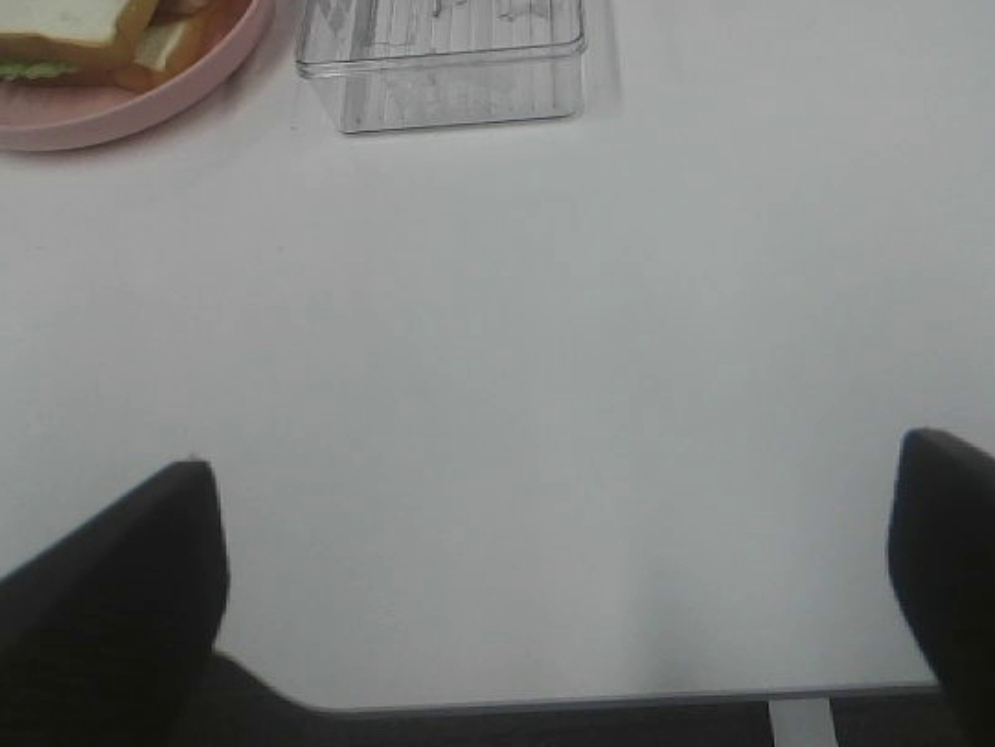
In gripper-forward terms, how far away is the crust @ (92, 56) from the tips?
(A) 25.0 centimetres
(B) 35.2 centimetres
(B) 35.2 centimetres
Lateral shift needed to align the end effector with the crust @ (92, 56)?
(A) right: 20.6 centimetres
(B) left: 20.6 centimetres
(B) left: 20.6 centimetres
